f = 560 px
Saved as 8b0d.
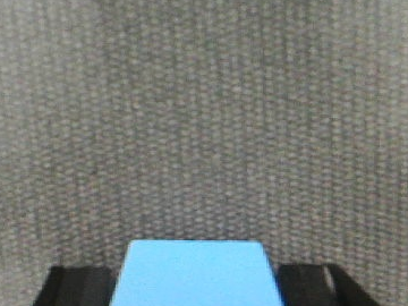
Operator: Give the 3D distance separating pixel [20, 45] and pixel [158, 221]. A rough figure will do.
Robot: 47 millimetres
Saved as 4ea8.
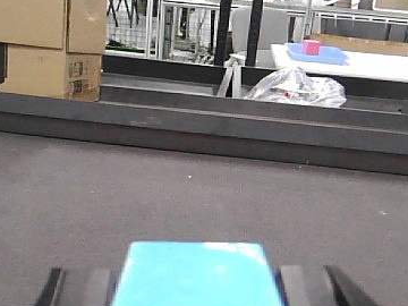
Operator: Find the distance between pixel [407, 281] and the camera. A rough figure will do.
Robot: 661 millimetres
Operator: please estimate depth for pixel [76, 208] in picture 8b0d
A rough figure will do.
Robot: 122 millimetres
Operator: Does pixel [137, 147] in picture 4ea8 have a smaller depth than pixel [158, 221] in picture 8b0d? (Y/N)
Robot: N
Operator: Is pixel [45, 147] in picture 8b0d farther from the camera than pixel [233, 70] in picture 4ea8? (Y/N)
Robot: N
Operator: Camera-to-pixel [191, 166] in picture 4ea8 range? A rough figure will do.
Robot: 939 millimetres
